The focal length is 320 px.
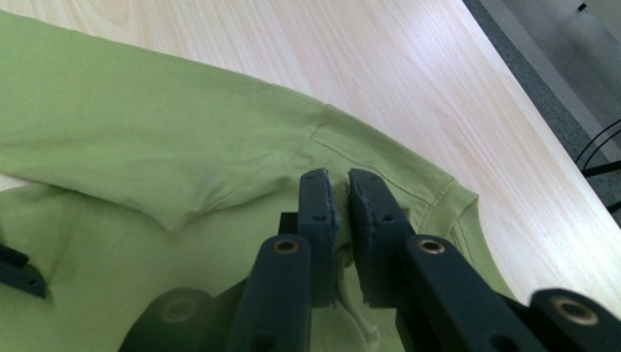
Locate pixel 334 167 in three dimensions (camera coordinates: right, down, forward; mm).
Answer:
(20, -6, 253)

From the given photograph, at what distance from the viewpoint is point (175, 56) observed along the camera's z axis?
25.8cm

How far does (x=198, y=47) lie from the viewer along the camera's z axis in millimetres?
267

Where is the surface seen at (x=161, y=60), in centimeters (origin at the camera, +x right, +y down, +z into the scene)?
(-11.9, -9.2, 25.5)

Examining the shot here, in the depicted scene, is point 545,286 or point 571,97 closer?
point 545,286

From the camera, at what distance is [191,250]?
0.694 ft

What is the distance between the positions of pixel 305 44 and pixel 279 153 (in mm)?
113

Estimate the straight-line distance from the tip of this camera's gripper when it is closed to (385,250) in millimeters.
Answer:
38

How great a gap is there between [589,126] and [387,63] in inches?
54.16

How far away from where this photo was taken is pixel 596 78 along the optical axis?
134.6cm

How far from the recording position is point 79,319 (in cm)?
18.7

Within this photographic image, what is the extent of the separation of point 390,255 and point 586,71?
178.4cm

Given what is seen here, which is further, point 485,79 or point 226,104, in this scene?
point 485,79

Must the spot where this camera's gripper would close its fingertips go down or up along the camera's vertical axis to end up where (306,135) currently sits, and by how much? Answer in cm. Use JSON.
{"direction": "up", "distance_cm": 3.9}

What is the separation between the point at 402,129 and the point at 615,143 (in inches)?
57.57

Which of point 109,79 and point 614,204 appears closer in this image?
point 109,79

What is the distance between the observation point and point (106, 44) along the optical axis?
0.250 meters

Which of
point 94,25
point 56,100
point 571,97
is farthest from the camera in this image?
point 571,97

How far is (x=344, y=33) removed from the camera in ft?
1.004

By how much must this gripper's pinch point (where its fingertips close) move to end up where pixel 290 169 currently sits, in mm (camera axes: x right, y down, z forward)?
(-23, -11, 125)

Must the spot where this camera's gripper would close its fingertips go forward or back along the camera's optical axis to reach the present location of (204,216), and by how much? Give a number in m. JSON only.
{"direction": "forward", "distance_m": 0.107}

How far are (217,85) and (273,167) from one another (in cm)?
8.6

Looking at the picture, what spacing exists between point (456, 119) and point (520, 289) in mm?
154

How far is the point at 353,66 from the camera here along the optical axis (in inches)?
11.58

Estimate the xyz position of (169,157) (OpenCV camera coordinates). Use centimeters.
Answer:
(-10.2, -1.3, 22.9)

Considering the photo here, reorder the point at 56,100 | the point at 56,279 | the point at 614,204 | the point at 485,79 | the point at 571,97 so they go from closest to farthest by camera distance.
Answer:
the point at 56,279
the point at 56,100
the point at 485,79
the point at 614,204
the point at 571,97

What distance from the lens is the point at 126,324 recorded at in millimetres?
190
